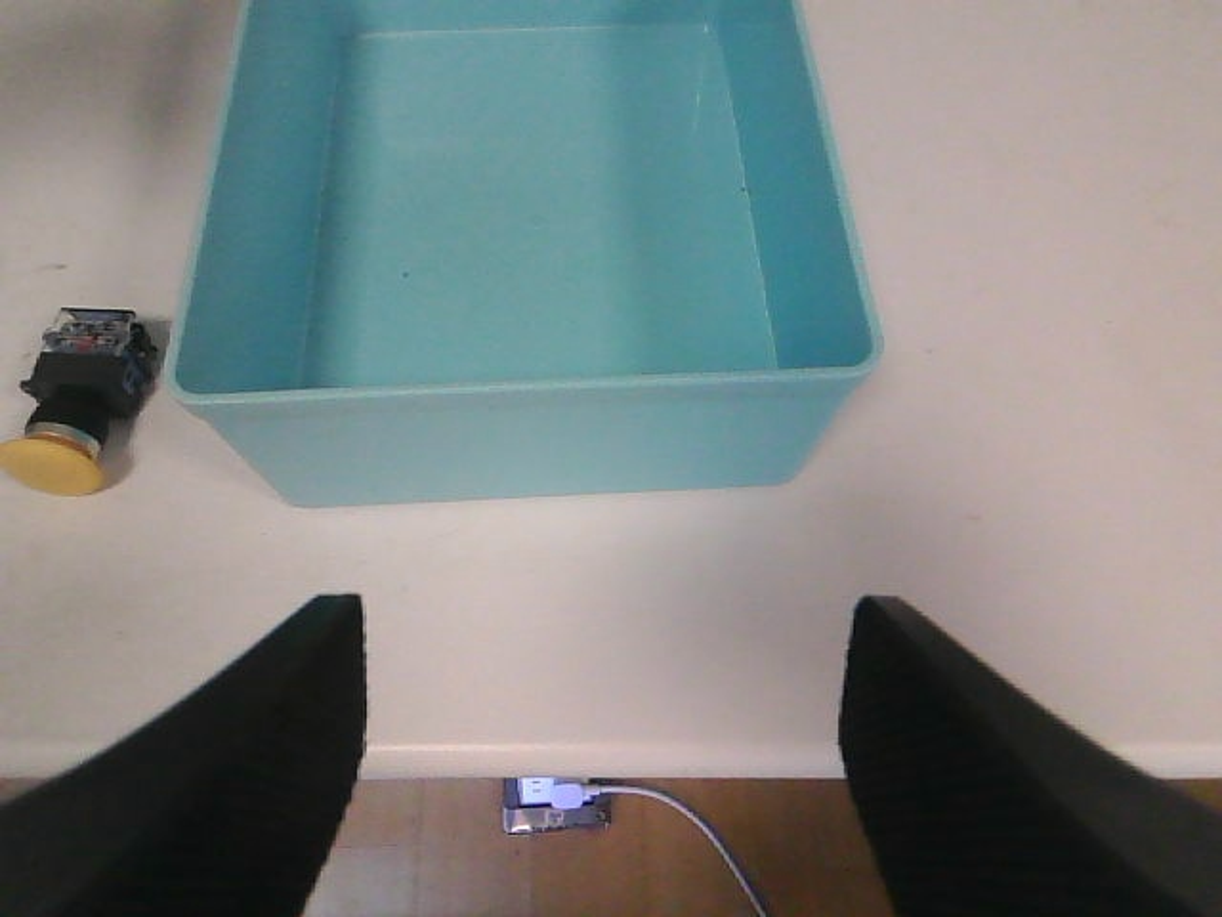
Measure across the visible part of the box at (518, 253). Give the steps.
Real size ≈ 23.5 cm
Edge pixels: (197, 253), (856, 253)
Size in pixels = 856 - 197 = 659 px
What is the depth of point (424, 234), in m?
0.464
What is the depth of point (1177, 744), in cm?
35.5
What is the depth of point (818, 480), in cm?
40.8
